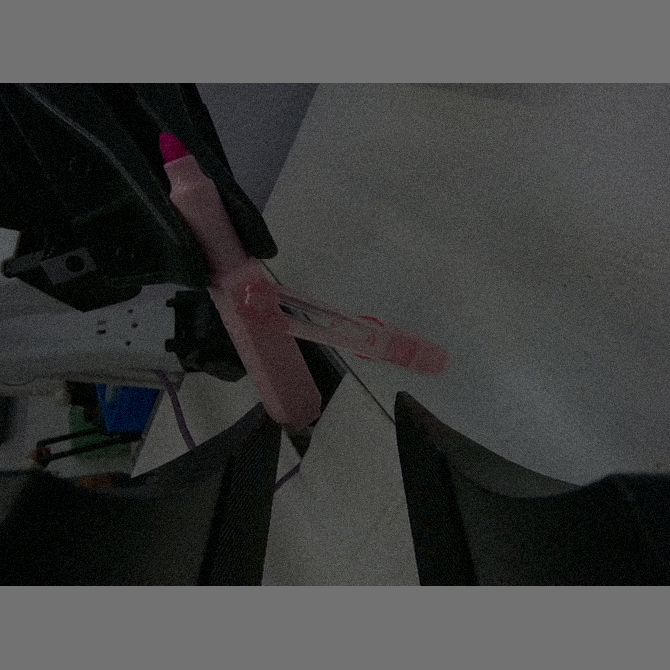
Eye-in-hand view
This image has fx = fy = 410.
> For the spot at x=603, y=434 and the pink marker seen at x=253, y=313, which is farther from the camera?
spot at x=603, y=434
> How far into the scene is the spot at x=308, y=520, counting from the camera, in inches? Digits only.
17.5
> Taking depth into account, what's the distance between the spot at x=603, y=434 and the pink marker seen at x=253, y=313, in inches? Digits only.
9.8
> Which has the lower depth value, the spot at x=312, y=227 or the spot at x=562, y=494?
spot at x=562, y=494
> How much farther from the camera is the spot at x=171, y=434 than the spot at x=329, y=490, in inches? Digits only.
13.1
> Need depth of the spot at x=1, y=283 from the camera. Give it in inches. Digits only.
10.4
